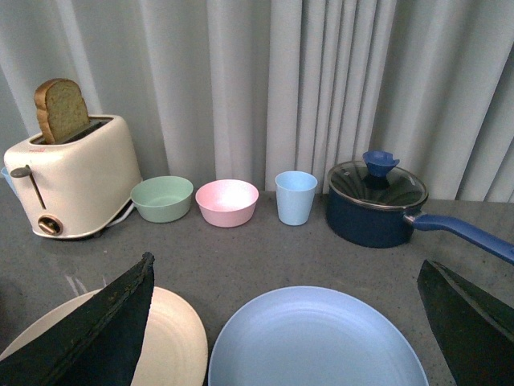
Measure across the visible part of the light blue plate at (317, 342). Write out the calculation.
Real size: about 21.2 cm
Edge pixels: (218, 336), (404, 336)
Size in the image = 404 - 218 = 186 px
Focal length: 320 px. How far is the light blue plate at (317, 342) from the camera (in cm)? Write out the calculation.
Depth = focal length * real size / size in the image = 320 * 21.2 / 186 = 36.5 cm
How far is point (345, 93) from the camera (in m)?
0.576
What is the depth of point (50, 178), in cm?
46.9
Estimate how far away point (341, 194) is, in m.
0.522
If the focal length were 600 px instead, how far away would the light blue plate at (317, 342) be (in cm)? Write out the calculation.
Depth = focal length * real size / size in the image = 600 * 21.2 / 186 = 68.4 cm
